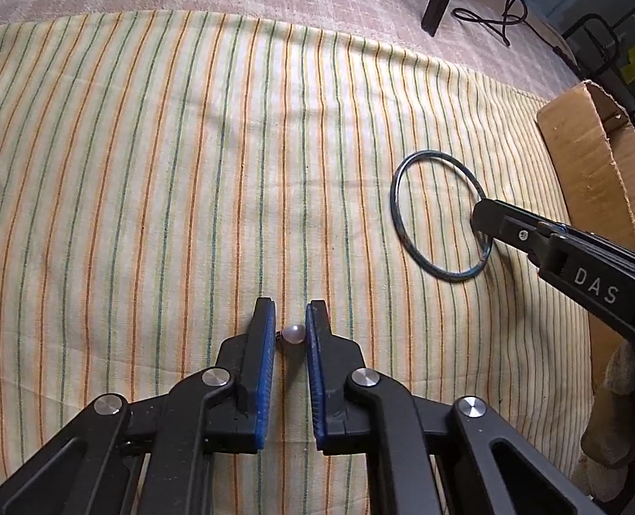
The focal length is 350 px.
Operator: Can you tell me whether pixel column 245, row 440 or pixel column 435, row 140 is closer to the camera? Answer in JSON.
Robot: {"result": "pixel column 245, row 440"}
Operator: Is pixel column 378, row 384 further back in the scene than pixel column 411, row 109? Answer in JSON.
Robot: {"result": false}
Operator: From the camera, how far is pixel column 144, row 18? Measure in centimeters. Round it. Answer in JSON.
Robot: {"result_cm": 13}
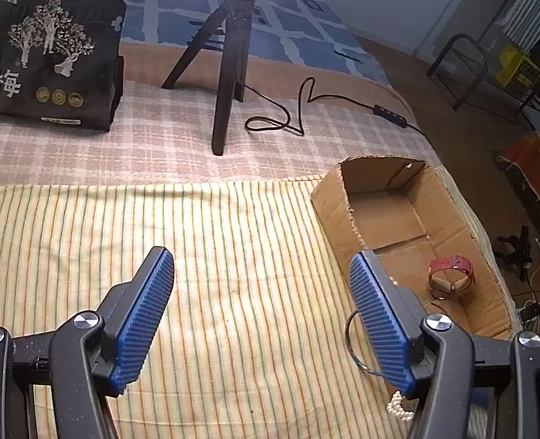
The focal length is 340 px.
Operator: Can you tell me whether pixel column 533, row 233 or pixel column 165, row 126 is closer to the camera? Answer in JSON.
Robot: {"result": "pixel column 165, row 126"}
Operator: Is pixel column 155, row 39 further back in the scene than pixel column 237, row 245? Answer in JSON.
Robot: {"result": true}
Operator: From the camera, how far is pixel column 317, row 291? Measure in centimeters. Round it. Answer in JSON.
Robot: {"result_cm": 32}
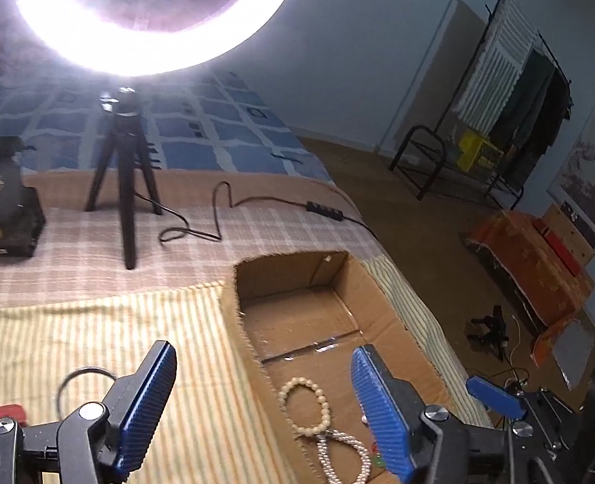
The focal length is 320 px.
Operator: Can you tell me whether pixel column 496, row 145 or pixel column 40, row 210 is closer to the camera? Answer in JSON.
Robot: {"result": "pixel column 40, row 210"}
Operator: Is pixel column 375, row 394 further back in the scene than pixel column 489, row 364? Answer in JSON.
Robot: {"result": false}
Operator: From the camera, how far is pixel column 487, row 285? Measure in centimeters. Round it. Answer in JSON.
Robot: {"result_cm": 140}
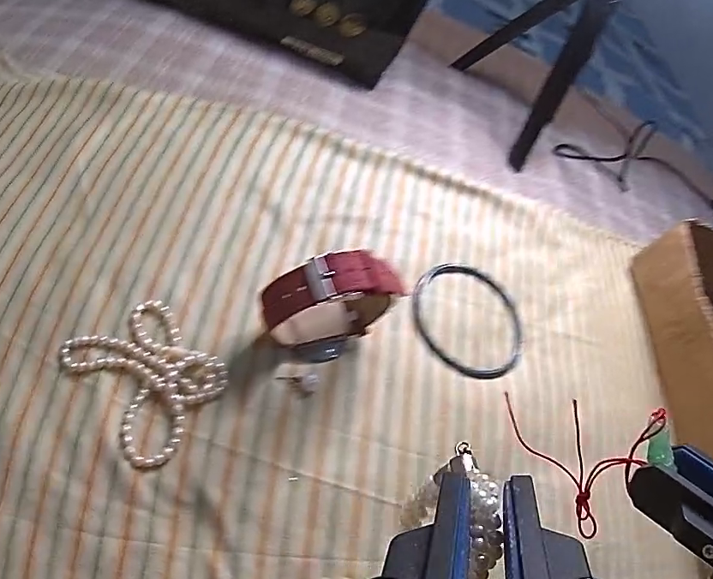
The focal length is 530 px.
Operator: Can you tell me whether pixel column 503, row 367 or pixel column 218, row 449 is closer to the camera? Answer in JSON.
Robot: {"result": "pixel column 218, row 449"}
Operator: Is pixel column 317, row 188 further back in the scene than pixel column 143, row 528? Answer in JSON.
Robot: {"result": true}
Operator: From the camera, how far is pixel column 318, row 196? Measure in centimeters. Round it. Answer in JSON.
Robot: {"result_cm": 30}
